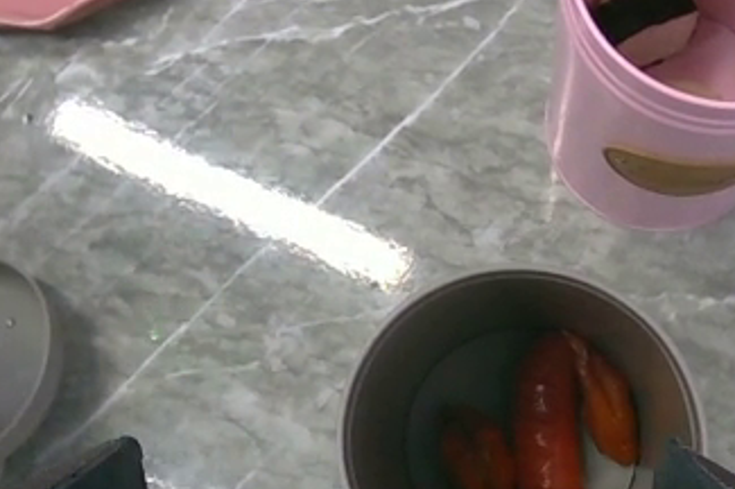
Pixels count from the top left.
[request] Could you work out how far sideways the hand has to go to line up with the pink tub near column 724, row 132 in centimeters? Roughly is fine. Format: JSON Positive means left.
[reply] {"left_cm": -10}
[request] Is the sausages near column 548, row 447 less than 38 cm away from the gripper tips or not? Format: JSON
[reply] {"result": true}
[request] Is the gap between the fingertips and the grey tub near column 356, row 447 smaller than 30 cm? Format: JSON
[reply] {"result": true}
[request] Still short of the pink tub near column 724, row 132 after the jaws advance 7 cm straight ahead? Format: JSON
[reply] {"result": true}
